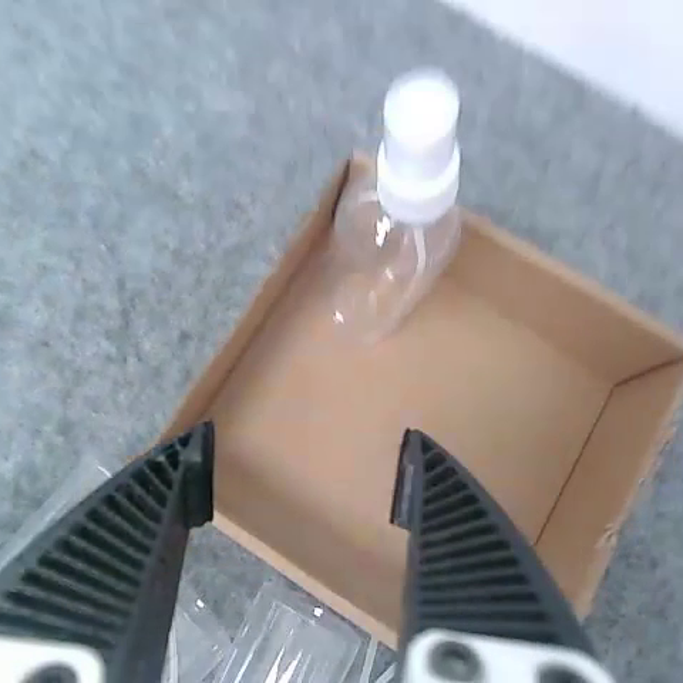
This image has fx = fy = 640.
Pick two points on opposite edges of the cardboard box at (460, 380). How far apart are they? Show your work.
Actual size ~ 15.0 cm
Edges: (327, 603), (537, 252)
Size in the image = sqrt((537 - 327)**2 + (603 - 252)**2) = 409 px
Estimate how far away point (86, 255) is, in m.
0.30
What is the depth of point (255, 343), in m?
0.28
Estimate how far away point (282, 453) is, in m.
0.27
